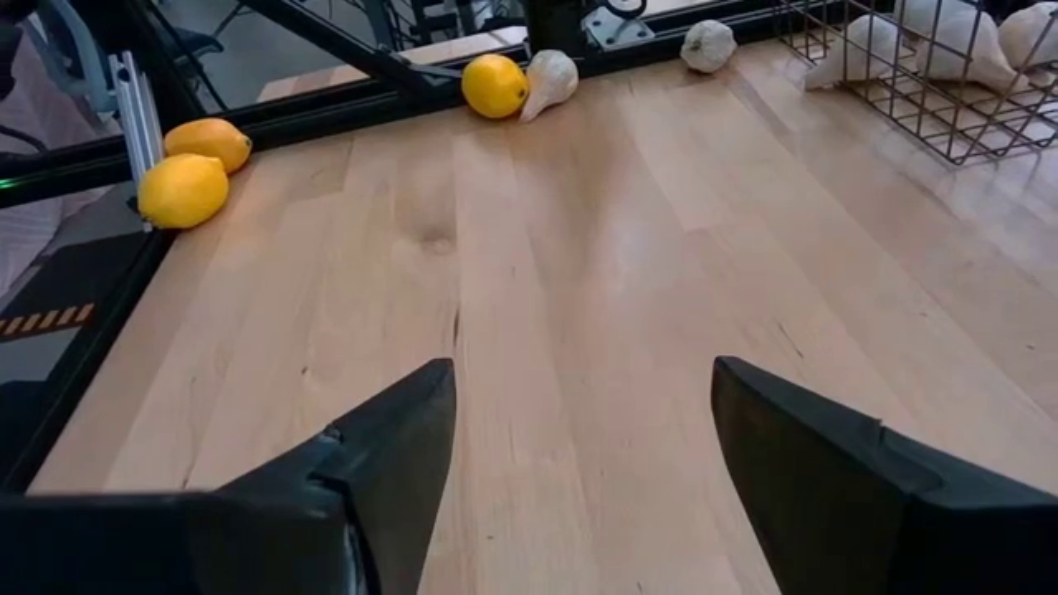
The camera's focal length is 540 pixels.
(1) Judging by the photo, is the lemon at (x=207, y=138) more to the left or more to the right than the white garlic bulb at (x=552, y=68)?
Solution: Left
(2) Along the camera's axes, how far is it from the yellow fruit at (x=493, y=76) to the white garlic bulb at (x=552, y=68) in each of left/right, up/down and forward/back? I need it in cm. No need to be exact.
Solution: 5 centimeters right, 1 centimeter up, 0 centimeters forward
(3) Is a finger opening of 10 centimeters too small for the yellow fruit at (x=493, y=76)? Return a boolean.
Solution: False
